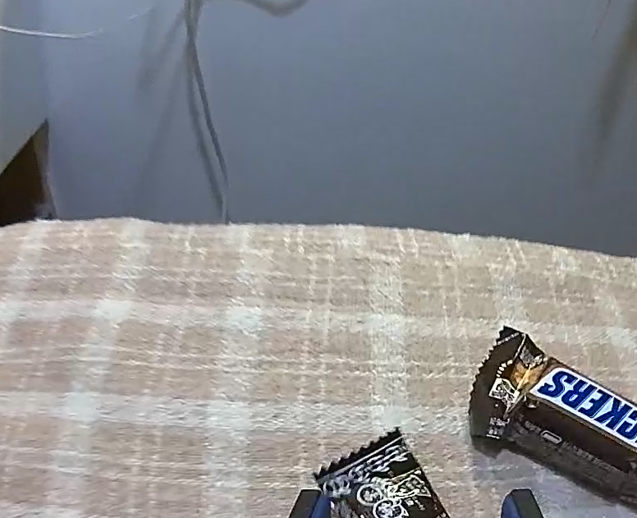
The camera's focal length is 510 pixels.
[request] Figure out whether the surface at (251, 40) or the pink-and-cream checked tablecloth @ (139, 361) is nearer the camera.
[reply] The pink-and-cream checked tablecloth @ (139, 361).
[request] Figure out whether the surface at (29, 493) or the surface at (607, 256) is nearer the camera.
[reply] The surface at (29, 493).
[request] Figure out whether the surface at (138, 289) or the surface at (147, 482) is nearer the camera.
[reply] The surface at (147, 482).
[request] Figure out whether the surface at (204, 23) or the surface at (444, 455) is nearer the camera.
[reply] The surface at (444, 455).
[request] how far between the surface at (607, 256) and the pink-and-cream checked tablecloth @ (139, 361)
[reply] 21.0 cm.
[request] Measure how far the surface at (138, 289) and the surface at (147, 482) are from each other.
[reply] 7.4 cm.
